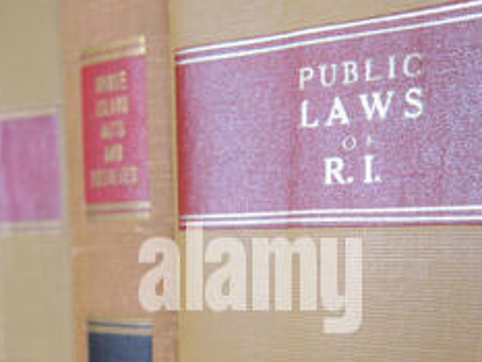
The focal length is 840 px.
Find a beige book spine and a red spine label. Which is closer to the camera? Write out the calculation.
Beige book spine: at (32, 253), depth ≈ 29.4 cm
Red spine label: at (114, 129), depth ≈ 25.9 cm
Comparison: 25.9 < 29.4
Closer: red spine label
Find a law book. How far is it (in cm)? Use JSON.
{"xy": [114, 247], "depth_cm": 26.4}
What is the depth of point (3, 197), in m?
0.29
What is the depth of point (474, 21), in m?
0.20
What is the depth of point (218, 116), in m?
0.23
